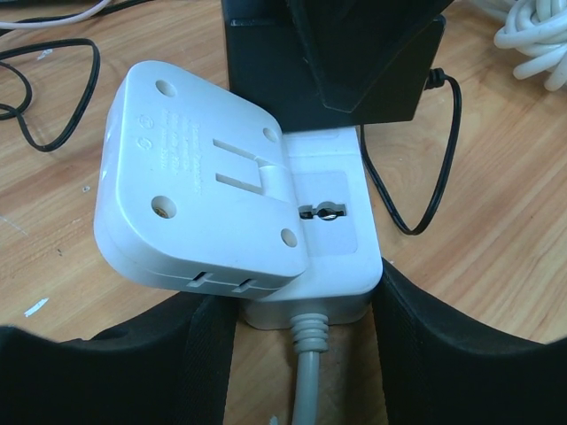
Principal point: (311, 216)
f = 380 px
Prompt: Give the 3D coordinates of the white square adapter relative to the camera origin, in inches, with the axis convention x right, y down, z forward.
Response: [-0.8, 0.0, 4.0]

